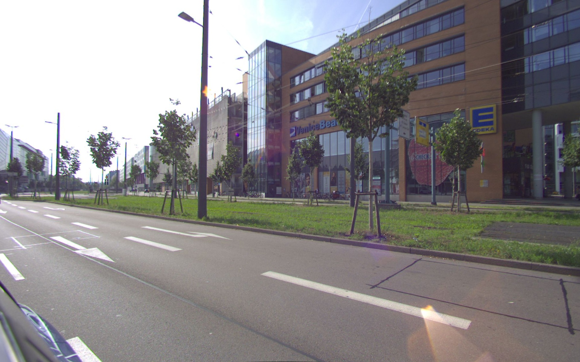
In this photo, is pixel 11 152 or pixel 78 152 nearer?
pixel 78 152

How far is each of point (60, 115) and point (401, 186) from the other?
135 feet

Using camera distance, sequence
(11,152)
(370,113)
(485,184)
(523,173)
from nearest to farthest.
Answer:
1. (370,113)
2. (485,184)
3. (523,173)
4. (11,152)

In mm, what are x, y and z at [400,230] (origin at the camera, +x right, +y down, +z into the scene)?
(4003, 1701, 10507)

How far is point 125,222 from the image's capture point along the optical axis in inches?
522

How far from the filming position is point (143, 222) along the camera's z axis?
1318 centimetres

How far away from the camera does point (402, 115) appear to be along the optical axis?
8200 millimetres

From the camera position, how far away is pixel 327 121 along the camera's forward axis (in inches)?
1898

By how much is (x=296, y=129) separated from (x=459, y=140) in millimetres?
37726

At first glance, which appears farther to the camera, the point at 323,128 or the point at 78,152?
the point at 323,128

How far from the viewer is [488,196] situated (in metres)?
32.2

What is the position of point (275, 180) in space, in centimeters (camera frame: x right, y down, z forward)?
(-201, 3, 5816)

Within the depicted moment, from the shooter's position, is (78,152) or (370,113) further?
(78,152)

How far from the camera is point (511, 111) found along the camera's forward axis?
33633mm

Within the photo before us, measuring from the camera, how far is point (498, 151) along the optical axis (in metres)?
31.7

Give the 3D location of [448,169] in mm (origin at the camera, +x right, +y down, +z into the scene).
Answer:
(18982, -1209, 35181)

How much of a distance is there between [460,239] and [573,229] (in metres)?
7.15

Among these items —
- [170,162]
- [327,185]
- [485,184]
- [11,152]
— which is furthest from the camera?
[11,152]

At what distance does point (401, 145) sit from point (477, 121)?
8649 millimetres

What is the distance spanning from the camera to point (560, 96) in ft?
98.6

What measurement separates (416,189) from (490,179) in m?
7.89

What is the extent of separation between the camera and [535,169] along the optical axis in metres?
32.0

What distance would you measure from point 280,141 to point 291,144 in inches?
120
